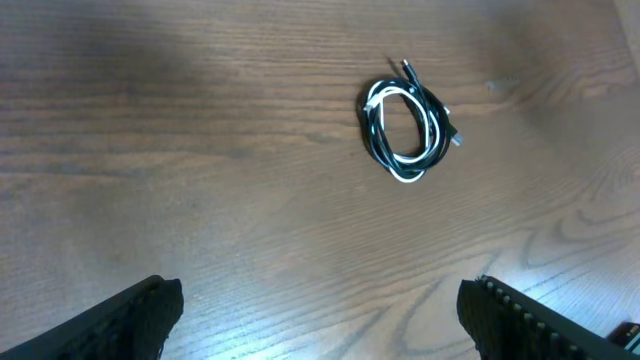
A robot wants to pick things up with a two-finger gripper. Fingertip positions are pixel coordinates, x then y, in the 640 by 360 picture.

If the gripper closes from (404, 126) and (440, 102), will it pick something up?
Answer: Yes

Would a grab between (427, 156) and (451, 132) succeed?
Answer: No

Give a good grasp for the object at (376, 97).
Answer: [[408, 139], [437, 180]]

